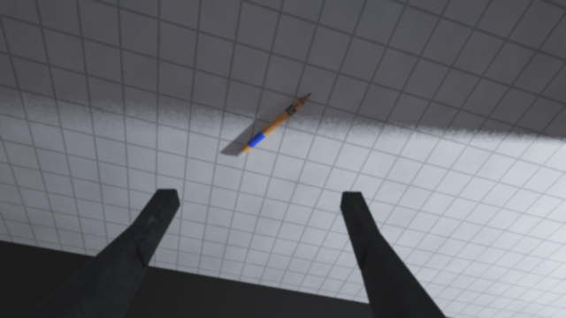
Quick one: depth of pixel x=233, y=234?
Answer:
332 mm
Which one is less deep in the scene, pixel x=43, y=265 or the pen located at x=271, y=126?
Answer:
The pen located at x=271, y=126
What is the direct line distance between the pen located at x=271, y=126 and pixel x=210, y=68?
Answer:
77 mm
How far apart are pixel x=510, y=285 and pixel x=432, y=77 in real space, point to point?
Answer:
389 mm
